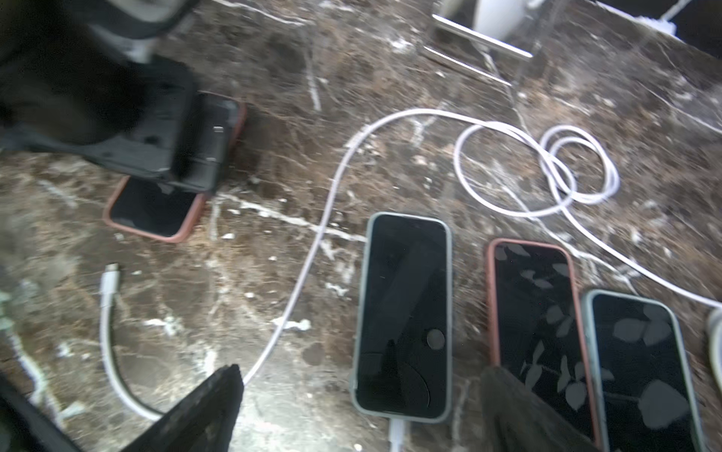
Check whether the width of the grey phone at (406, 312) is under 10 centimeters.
yes
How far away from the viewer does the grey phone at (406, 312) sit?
20.4 centimeters
